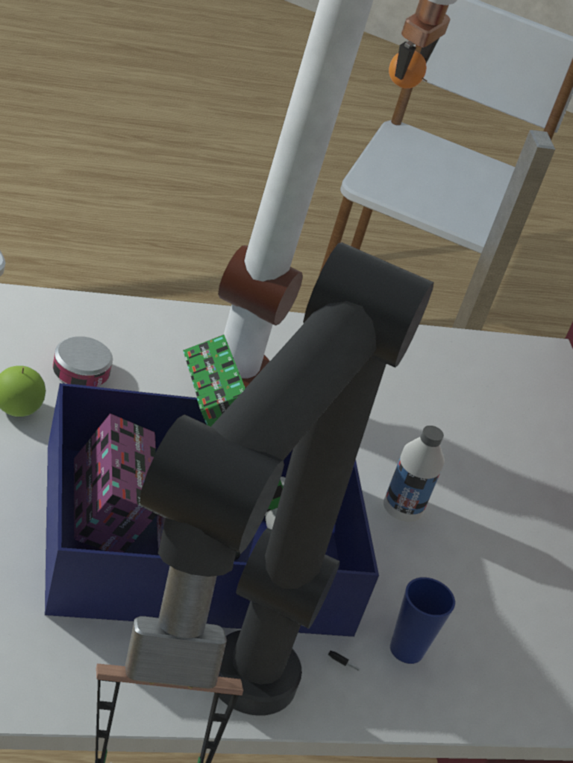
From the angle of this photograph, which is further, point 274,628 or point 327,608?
point 327,608

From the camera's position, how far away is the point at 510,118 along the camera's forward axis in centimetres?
512.4

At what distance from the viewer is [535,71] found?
3.75 m

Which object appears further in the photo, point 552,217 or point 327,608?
point 552,217

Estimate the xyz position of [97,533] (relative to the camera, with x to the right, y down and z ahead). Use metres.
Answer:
(-0.242, 0.195, 1.926)

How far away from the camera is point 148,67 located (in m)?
4.81

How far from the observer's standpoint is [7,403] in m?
2.08

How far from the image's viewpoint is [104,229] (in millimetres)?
4089

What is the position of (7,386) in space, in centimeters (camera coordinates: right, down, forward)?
(-38.5, 0.7, 207.3)

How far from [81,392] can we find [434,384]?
2.079 feet

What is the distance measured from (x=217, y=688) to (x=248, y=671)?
0.49 metres

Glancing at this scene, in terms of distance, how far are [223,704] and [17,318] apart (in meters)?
0.74

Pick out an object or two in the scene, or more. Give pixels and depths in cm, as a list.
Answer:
- plug (342, 659): 190.8 cm
- cup (421, 618): 187.4 cm

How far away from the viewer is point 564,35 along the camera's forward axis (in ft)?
12.07

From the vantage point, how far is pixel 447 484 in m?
2.22

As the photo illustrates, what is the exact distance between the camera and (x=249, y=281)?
6.985ft

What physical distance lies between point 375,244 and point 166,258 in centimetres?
65.1

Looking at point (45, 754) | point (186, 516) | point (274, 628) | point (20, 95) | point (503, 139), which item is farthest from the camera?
point (503, 139)
